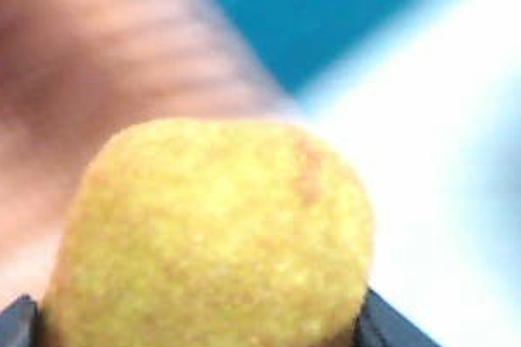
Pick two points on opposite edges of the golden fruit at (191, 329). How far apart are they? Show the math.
Real size: about 4.4 cm
Opposite edges: (42, 317), (353, 343)
Size in pixels = sqrt((353 - 42)^2 + (343 - 317)^2) = 312 px
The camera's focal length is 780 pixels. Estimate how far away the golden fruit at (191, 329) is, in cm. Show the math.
Distance = focal length * real size / size in pixels = 780 * 4.4 / 312 = 11.0 cm
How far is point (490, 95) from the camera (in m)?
0.290
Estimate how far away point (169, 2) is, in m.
0.226
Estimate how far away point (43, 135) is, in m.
0.259
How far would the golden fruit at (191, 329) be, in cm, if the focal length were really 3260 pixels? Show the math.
Distance = focal length * real size / size in pixels = 3260 * 4.4 / 312 = 46.0 cm
